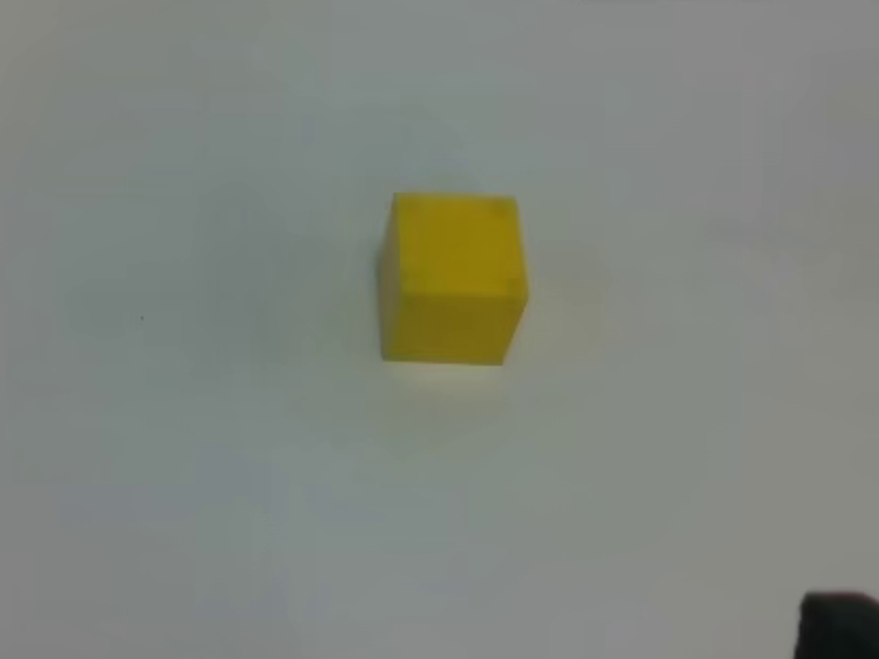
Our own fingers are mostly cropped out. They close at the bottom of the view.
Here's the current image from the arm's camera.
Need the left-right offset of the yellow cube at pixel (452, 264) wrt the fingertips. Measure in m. right: 0.031 m
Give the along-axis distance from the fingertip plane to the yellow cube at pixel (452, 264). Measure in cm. 26.3 cm
